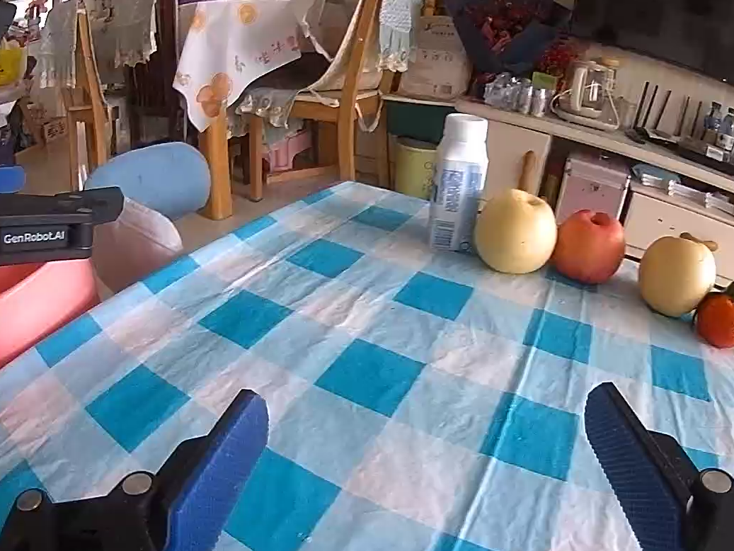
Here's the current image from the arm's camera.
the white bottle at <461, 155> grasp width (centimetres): 4.9
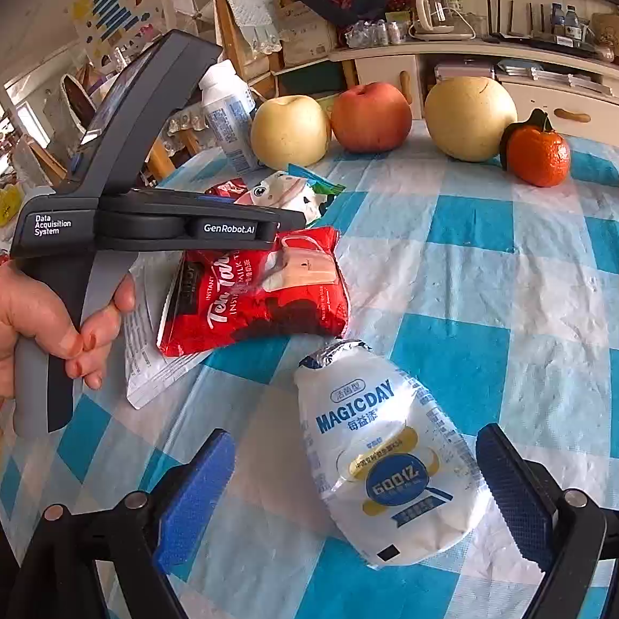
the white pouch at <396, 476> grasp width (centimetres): 5.6
